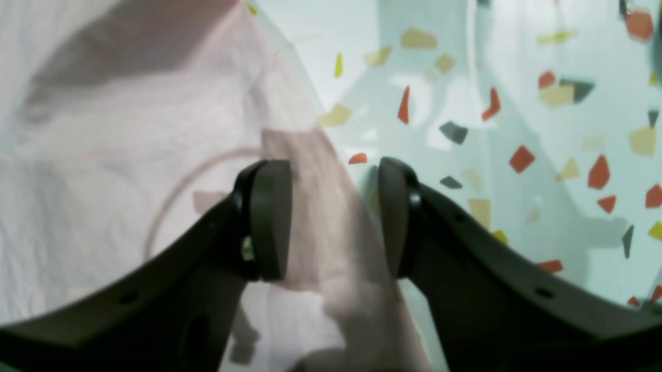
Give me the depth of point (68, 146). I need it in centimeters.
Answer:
13.5 centimeters
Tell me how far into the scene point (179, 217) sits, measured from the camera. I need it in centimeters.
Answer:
13.9 centimeters
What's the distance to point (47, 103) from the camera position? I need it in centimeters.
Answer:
13.4 centimeters
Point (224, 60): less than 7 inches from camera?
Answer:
yes
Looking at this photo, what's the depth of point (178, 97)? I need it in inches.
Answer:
5.4 inches
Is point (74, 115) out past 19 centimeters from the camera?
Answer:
no
